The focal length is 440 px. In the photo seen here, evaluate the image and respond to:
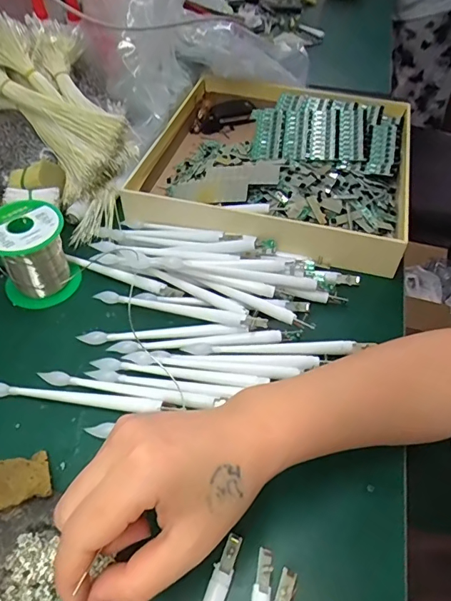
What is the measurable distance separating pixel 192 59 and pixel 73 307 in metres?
0.360

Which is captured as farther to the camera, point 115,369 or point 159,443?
point 115,369

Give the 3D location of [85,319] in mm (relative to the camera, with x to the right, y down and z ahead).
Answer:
(-124, 17, 394)

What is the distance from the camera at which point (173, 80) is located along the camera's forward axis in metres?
0.536

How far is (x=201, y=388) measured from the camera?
0.341 m

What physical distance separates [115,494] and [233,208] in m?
0.295

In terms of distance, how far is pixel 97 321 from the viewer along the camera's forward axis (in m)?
0.392

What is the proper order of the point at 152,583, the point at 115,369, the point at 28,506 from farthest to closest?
the point at 115,369 > the point at 28,506 > the point at 152,583

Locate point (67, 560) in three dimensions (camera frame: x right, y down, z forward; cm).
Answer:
(-6.8, 11.2, 19.2)

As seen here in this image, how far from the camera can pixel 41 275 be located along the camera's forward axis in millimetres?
399

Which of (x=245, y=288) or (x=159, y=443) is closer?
(x=159, y=443)

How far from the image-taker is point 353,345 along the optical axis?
14.46 inches

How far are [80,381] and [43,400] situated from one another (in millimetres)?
30

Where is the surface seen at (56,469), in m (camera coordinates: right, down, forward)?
(-0.118, 0.117, 0.309)

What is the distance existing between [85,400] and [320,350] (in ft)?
0.623

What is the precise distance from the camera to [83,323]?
1.281ft

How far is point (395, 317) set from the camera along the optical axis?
1.342ft

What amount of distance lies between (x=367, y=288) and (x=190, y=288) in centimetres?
16.9

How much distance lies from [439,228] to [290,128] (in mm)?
666

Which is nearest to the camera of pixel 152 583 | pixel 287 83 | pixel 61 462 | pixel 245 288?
pixel 152 583

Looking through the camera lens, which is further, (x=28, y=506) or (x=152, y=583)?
(x=28, y=506)

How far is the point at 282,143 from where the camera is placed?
0.513 m

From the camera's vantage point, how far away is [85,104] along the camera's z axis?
483 millimetres
